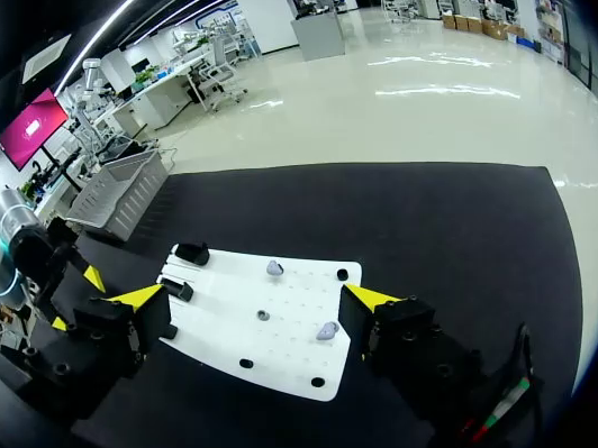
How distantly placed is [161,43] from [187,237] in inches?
279.15

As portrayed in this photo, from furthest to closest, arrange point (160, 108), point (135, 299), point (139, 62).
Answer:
point (139, 62) → point (160, 108) → point (135, 299)

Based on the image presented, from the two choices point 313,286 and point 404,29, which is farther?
point 404,29

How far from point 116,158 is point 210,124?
1.365 metres

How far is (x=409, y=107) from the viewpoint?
1.728 m

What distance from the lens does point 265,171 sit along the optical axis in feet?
1.405

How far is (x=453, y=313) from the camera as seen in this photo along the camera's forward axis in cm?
20.6

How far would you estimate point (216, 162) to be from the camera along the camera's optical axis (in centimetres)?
201.7

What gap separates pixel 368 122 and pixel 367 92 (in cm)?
61.6

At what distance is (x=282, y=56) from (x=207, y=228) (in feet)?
15.514

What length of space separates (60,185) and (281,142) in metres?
1.987

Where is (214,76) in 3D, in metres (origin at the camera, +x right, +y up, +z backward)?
(-1.074, 1.969, -2.584)

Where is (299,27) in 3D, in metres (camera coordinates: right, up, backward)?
(0.146, 3.009, -2.752)

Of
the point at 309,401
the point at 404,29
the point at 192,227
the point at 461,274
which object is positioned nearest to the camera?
the point at 309,401

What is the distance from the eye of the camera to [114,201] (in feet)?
1.873

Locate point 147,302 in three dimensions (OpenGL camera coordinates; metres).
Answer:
(-0.061, -0.034, -0.080)

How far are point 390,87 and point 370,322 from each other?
2.588 metres

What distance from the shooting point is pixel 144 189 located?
46.3 cm

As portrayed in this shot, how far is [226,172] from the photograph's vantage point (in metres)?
0.462

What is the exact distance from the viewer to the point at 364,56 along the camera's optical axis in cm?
275.1

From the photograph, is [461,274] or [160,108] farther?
[160,108]

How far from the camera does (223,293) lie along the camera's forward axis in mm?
290

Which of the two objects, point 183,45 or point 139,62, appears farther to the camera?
point 139,62
